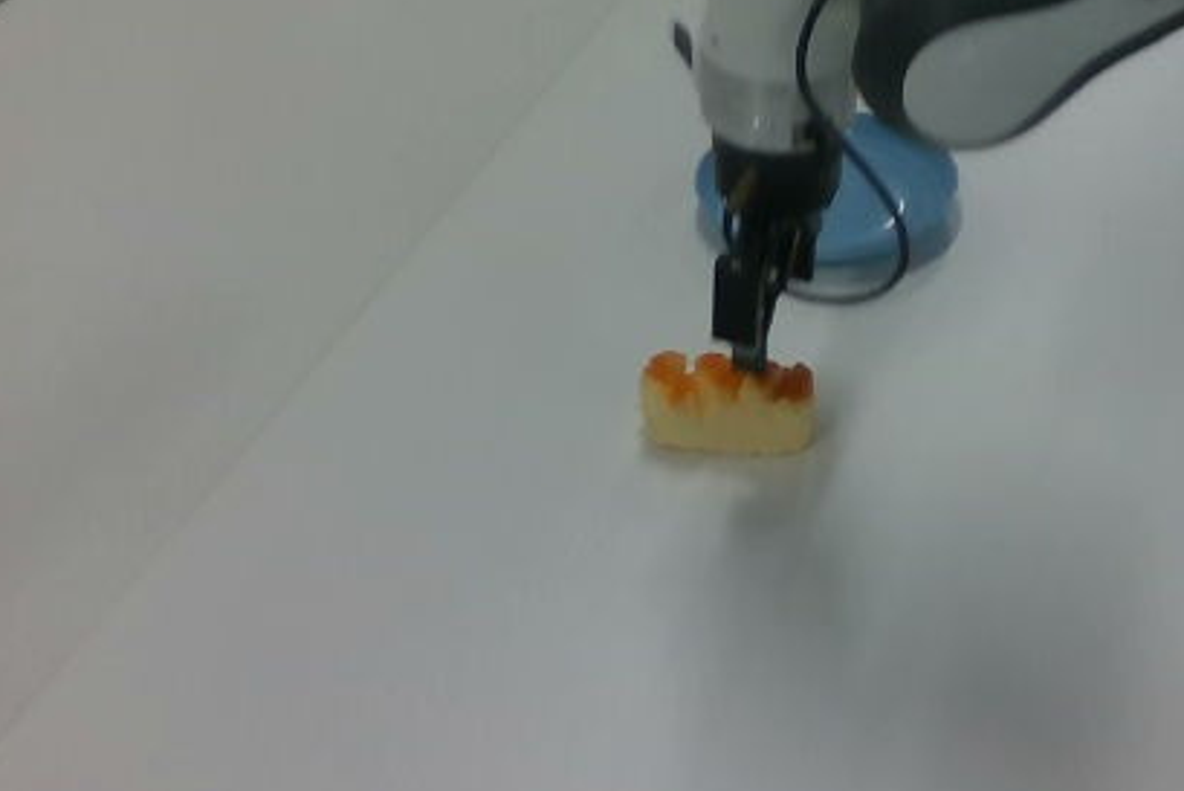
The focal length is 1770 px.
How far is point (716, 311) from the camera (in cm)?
100.4
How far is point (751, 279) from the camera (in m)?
0.981
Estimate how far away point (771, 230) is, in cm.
99.7
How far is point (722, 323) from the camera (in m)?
1.013
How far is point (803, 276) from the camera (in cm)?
112.1
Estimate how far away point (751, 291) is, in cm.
98.5
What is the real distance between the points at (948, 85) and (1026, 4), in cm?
4.9
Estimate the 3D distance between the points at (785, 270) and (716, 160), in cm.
7.9
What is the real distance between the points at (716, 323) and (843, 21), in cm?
19.3
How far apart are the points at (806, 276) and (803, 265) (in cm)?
0.9
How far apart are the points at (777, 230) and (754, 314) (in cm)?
5.0
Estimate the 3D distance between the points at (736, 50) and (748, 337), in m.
0.176
